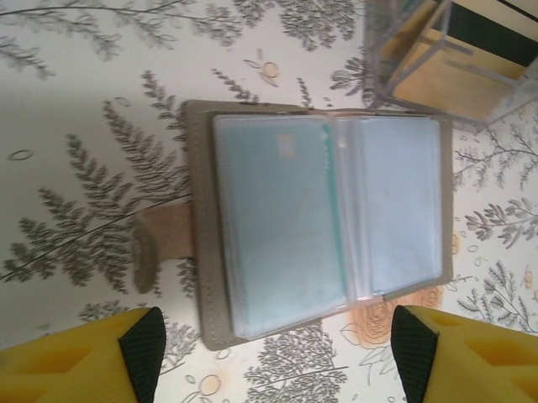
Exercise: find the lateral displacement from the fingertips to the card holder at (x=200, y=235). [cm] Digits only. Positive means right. -3.2
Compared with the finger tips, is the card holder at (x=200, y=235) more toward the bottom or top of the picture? top
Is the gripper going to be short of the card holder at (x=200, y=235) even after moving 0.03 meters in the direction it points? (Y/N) Y
